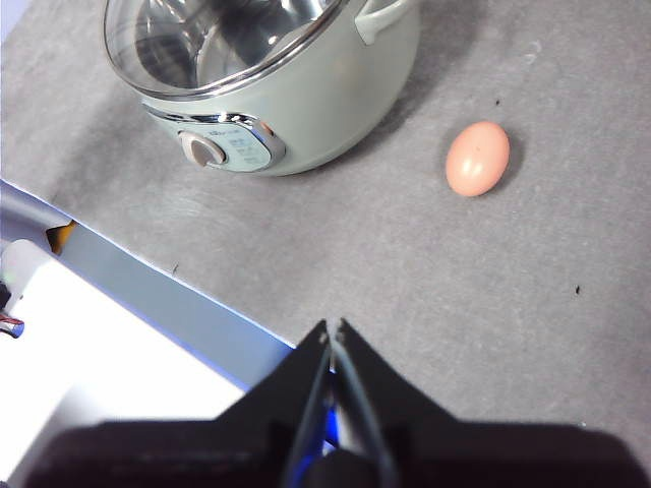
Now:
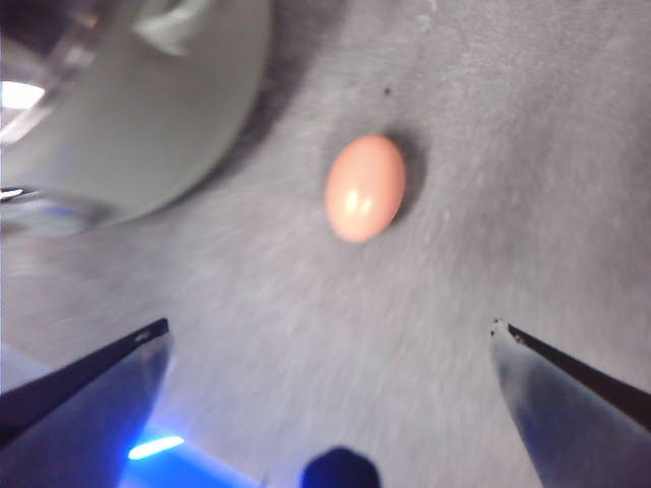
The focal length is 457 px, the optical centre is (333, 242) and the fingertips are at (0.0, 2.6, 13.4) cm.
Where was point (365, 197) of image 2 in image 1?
[477, 163]
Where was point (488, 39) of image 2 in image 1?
[579, 72]
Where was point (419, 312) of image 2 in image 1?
[509, 258]
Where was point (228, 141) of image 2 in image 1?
[374, 124]
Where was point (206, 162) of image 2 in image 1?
[357, 135]
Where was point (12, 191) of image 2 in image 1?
[235, 116]
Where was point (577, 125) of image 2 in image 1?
[645, 132]
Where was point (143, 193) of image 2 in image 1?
[313, 145]
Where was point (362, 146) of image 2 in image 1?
[478, 128]
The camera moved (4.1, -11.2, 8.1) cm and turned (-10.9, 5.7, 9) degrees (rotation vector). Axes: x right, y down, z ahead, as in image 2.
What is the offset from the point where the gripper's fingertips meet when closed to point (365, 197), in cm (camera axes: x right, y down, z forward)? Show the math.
Match in image 1: (477, 163)
Lens distortion: small
With the camera's turn undone = (477, 163) rotated by (10.9, -5.7, -9) degrees = (414, 54)
Shift in y = 54 - 197 = -143 px
Pixels from centre = 54 - 242 = -188 px
Depth = (focal length * move down - pixels from centre * move ahead) / shift = (457 * (-11.2) - (-188) * 8.1) / (-143) = (-5118.4 - (-1522.8)) / (-143) = -3595.6 / (-143) = 25.1 cm
Right of the camera = (x - centre x) * depth / focal length = (365 - 333) * 25.1 / 457 = 1.8 cm
Down from the camera = (y - centre y) * depth / focal length = (197 - 242) * 25.1 / 457 = -2.5 cm
Offset = (right, down, depth) - fingertips = (1.8, -2.5, 25.1) - (0.0, 2.6, 13.4) = (1.8, -5.1, 11.7) cm
Between the fingers? no
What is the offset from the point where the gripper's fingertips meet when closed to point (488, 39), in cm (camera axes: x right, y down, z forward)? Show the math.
Match in image 1: (579, 72)
Lens distortion: small
With the camera's turn undone = (579, 72) rotated by (10.9, -5.7, -9) degrees = (507, -61)
Shift in y = -61 - 39 = -100 px
Pixels from centre = -61 - 242 = -303 px
Depth = (focal length * move down - pixels from centre * move ahead) / shift = (457 * (-11.2) - (-303) * 8.1) / (-100) = (-5118.4 - (-2454.3)) / (-100) = -2664.1 / (-100) = 26.6 cm
Right of the camera = (x - centre x) * depth / focal length = (488 - 333) * 26.6 / 457 = 9.0 cm
Down from the camera = (y - centre y) * depth / focal length = (39 - 242) * 26.6 / 457 = -11.8 cm
Offset = (right, down, depth) - fingertips = (9.0, -11.8, 26.6) - (0.0, 2.6, 13.4) = (9.0, -14.4, 13.2) cm
Between the fingers? no
